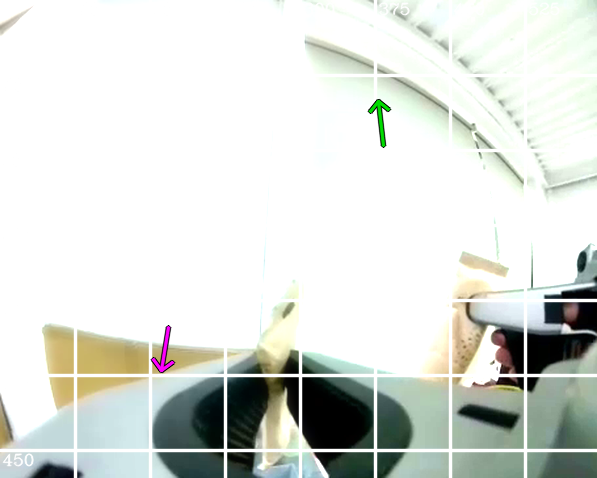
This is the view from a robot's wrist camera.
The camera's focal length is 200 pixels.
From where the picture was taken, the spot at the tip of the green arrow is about 1.008 metres away.
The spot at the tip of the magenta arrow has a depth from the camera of 0.331 metres.
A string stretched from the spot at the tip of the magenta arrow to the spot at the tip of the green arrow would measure 1.505 metres.
